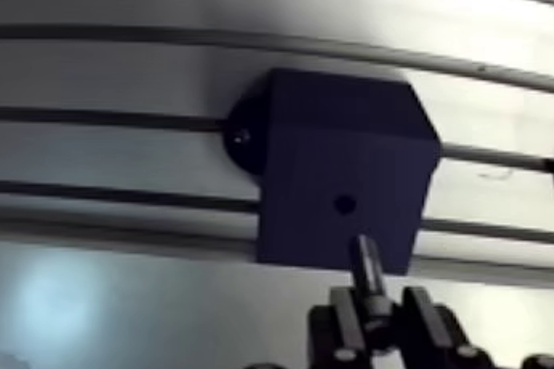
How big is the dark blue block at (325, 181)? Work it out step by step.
Real size ≈ 9.7 cm
Opposite edges: (318, 266), (335, 75)
Apparent size = √((335 - 318)² + (266 - 75)²) = 192 px
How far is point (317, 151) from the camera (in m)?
0.26
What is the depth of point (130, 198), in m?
0.36
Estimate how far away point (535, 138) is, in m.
0.33
